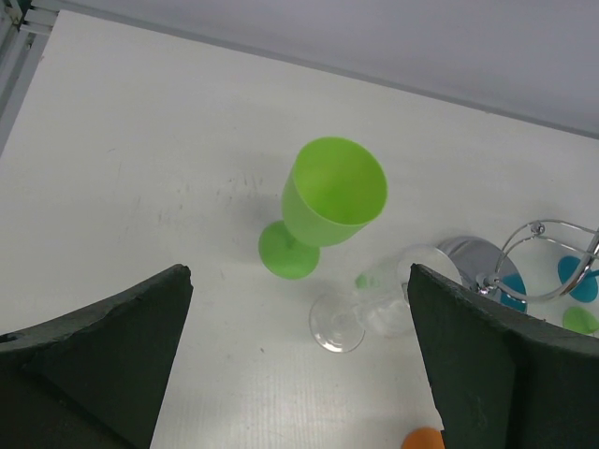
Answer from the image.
**Question:** Is the lime-green plastic cup at pixel (335,186) left or right of the gripper, and by how much? Report lengths in centimetres. Number only. Use signs: + is right.
**Answer:** +3.2

**Question:** What is the depth gap between the gripper fingertips and the lime-green plastic cup at pixel (335,186), along the approach direction only? Report lengths in centimetres. Number only.
**Answer:** 17.9

